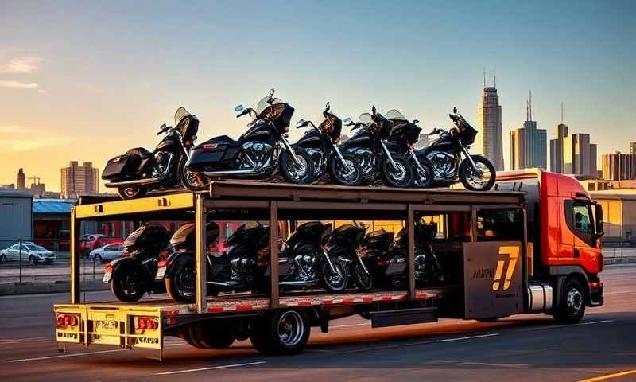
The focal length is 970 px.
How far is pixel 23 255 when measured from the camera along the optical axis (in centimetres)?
4697

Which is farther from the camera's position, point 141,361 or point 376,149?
point 376,149

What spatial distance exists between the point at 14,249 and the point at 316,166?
35232 millimetres

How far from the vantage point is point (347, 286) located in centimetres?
1625

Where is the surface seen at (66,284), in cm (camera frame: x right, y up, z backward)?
(-869, -323, -3334)

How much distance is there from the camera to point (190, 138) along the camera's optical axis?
15.4 meters

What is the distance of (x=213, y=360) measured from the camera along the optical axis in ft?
45.8

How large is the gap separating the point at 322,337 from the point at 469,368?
4.86 metres

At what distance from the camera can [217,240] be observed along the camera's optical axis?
1480 centimetres

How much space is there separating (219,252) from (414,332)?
15.8 feet

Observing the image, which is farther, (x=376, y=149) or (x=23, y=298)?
(x=23, y=298)

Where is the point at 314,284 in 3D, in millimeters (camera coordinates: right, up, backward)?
(-58, -1506, -15562)

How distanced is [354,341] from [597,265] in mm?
6120

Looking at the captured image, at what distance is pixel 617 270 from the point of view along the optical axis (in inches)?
1715

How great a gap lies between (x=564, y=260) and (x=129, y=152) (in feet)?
28.8

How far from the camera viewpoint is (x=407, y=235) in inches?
634

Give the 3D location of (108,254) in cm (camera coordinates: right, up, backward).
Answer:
(-1079, -326, -4975)

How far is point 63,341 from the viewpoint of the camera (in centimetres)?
1421

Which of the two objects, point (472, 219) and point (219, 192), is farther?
point (472, 219)

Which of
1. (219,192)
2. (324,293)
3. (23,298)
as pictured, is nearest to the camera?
(219,192)

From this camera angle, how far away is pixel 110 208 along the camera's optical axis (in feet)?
47.1

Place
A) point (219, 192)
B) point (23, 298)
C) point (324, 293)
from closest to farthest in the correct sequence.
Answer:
point (219, 192) → point (324, 293) → point (23, 298)

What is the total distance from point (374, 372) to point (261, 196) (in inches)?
120
